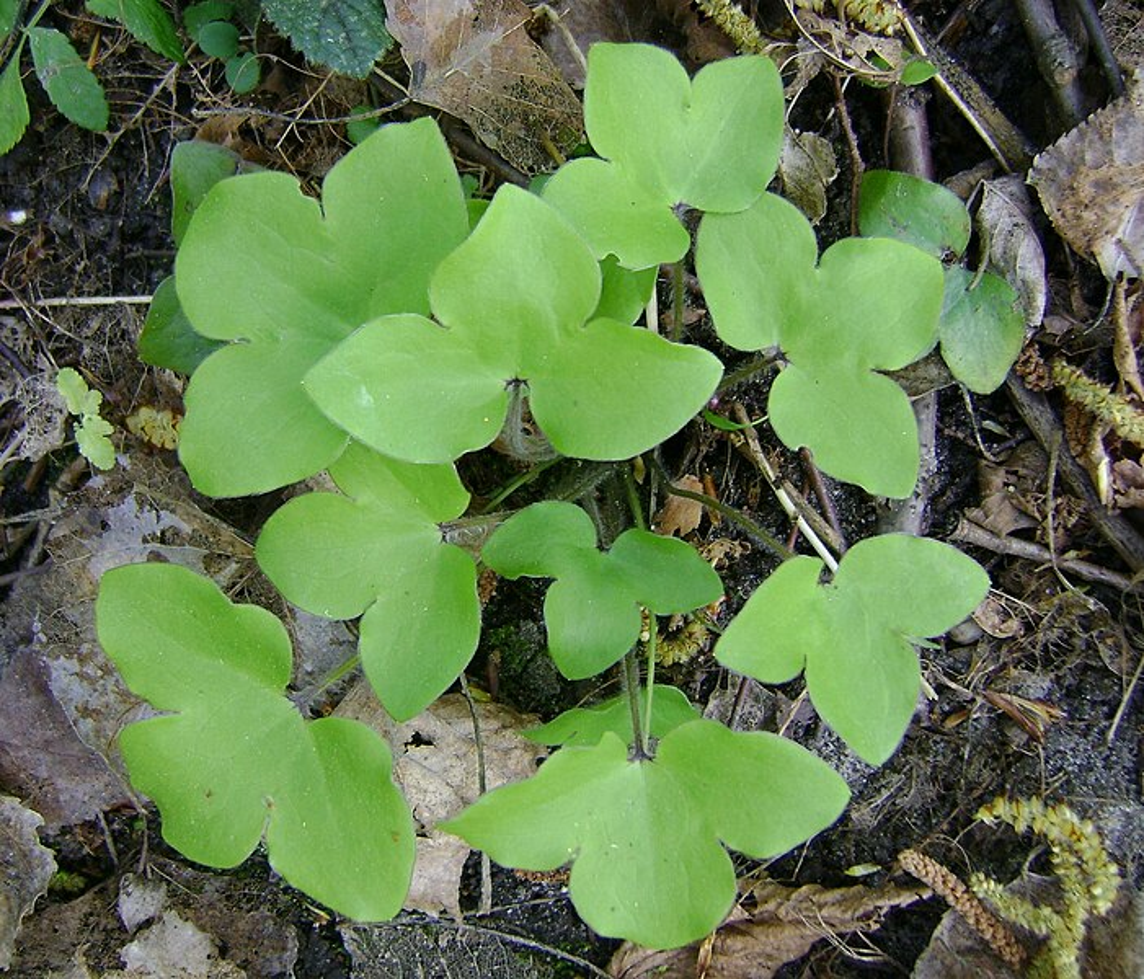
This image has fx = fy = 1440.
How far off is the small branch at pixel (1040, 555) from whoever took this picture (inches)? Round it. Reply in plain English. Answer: Relative to the camera, the small branch at pixel (1040, 555) sits at a depth of 13 inches.
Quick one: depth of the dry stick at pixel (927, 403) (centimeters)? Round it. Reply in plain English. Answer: Looking through the camera, the dry stick at pixel (927, 403) is about 33 centimeters away.
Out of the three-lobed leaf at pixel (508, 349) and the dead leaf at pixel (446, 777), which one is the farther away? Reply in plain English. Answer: Comparing how far the three-lobed leaf at pixel (508, 349) and the dead leaf at pixel (446, 777) are from the camera, the farther is the dead leaf.
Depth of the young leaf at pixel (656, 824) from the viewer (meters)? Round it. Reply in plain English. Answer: The young leaf at pixel (656, 824) is at a depth of 0.28 meters.
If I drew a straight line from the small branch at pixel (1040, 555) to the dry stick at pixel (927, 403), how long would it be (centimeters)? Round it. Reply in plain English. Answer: The small branch at pixel (1040, 555) and the dry stick at pixel (927, 403) are 4 centimeters apart.
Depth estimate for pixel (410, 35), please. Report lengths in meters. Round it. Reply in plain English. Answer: The estimated depth of pixel (410, 35) from the camera is 0.32 meters.
